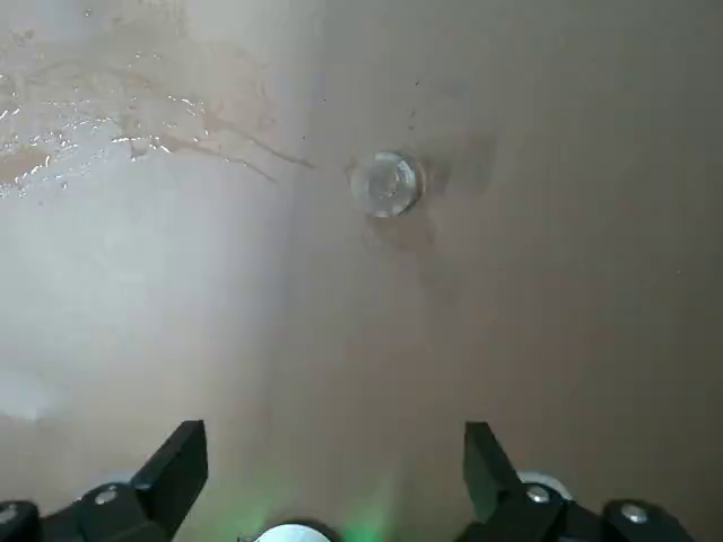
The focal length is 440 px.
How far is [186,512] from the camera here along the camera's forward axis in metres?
0.12

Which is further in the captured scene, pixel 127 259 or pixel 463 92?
pixel 127 259

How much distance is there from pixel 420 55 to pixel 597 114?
23.8cm

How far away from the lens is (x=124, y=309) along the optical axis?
643mm

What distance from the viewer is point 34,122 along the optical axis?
60.4 cm

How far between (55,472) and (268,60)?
71.5 centimetres

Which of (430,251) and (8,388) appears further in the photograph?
(8,388)

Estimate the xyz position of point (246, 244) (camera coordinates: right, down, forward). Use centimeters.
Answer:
(-16.3, -4.0, 61.5)

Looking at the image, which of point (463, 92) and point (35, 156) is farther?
point (35, 156)

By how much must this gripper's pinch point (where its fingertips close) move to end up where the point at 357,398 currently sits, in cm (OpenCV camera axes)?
(0.0, 13.0, 48.8)

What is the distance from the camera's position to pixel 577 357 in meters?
0.61

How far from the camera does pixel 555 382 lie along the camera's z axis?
2.035ft

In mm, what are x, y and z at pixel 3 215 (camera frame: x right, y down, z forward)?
(-521, -84, 630)

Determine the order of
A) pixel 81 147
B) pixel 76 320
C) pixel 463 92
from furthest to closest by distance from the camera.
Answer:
1. pixel 76 320
2. pixel 81 147
3. pixel 463 92

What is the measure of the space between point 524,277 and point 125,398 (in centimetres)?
61.8

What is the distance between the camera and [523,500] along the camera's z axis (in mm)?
94

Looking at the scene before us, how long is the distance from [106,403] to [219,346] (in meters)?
0.21

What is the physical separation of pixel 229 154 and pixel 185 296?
0.21 m

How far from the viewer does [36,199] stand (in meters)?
0.62

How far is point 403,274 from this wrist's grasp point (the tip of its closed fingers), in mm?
460

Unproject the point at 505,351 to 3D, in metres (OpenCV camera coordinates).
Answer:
(0.201, 0.112, 0.617)

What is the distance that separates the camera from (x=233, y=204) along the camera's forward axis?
60.6cm

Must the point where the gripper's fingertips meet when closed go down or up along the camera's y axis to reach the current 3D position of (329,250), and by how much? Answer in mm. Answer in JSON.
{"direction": "up", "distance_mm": 86}

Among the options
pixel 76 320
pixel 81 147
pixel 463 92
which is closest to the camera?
pixel 463 92

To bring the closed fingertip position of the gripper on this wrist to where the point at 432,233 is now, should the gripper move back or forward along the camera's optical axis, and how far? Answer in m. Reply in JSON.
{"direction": "forward", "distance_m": 0.440}

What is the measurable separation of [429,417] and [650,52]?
562 mm

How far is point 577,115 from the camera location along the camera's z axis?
0.56m
